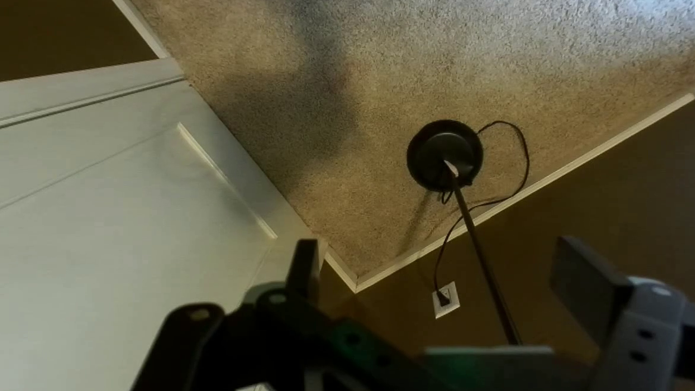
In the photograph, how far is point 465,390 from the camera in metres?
0.083

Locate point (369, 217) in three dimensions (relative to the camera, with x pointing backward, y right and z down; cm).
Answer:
(-131.4, 6.8, 6.7)

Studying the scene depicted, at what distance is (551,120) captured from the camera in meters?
1.144

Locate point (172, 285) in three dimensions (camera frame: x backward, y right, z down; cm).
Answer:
(-74.4, -29.7, 15.3)

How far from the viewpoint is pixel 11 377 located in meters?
0.471

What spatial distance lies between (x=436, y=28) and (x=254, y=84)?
1.603 ft

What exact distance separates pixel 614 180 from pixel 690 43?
0.380 m

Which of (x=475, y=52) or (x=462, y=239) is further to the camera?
(x=462, y=239)

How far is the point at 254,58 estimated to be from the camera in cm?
114.8

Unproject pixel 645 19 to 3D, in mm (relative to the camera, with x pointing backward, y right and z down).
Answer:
(-1021, 700, -413)

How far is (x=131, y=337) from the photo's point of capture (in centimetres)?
62.5

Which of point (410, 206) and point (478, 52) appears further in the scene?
point (410, 206)

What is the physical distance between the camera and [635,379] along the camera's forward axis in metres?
0.077

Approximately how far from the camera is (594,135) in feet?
3.771

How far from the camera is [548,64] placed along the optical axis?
1085 mm

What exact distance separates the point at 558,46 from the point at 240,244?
2.939 ft

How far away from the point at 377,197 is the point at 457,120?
313 millimetres

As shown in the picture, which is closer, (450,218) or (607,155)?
(607,155)

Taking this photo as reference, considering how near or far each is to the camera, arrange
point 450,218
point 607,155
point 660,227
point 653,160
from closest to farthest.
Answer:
point 660,227
point 653,160
point 607,155
point 450,218

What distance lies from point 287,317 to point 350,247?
4.136 ft

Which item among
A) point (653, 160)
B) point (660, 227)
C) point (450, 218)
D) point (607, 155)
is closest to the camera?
point (660, 227)

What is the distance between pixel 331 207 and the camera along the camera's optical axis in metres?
1.312
